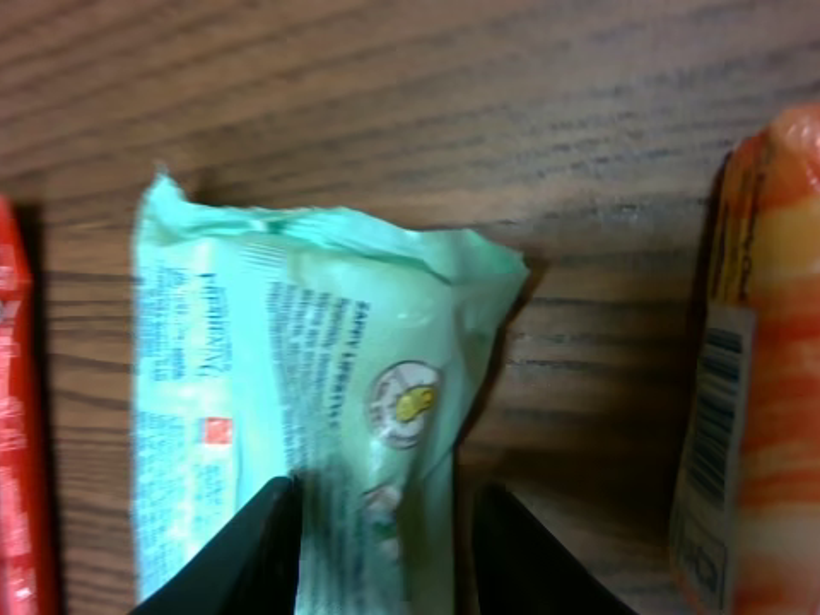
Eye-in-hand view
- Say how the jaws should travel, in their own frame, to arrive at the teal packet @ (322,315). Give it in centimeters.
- 1.2 cm left, 3.0 cm up, 1.4 cm forward
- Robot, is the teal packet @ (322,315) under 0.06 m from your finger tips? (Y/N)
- Y
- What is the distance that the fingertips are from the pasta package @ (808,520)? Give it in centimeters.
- 5.9 cm
